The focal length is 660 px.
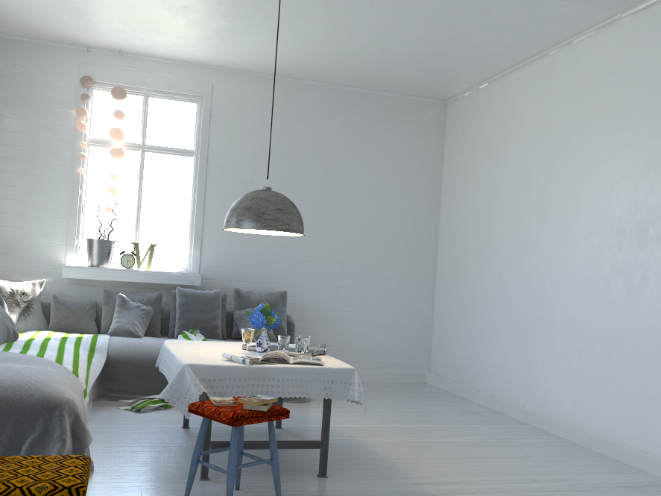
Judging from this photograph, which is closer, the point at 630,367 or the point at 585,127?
the point at 630,367

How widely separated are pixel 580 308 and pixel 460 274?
2.23 metres

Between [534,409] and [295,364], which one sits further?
[534,409]

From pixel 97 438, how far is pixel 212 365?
4.62 feet

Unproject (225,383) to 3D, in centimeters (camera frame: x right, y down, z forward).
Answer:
(-65, 83, 404)

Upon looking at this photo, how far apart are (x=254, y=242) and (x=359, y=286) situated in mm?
1452

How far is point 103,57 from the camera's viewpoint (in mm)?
7488

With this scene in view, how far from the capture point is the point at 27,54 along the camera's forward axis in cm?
725

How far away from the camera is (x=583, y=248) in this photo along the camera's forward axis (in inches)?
233

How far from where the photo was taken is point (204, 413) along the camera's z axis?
3.53m

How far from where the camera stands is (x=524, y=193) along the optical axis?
685 centimetres

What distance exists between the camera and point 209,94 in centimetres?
782

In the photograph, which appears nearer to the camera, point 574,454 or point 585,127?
point 574,454

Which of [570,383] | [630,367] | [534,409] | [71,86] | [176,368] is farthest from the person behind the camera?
[71,86]

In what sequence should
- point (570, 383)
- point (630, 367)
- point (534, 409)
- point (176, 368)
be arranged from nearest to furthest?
point (176, 368) < point (630, 367) < point (570, 383) < point (534, 409)

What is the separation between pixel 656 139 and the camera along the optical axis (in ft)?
17.1

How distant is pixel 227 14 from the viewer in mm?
6218

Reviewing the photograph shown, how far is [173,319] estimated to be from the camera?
7170 millimetres

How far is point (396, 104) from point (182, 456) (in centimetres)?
553

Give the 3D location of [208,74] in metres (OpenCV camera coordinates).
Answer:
(-1.45, -2.04, 7.84)

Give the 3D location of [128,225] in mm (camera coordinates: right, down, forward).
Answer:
(-2334, -258, 7598)

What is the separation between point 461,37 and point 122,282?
449 centimetres

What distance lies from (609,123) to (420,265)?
133 inches
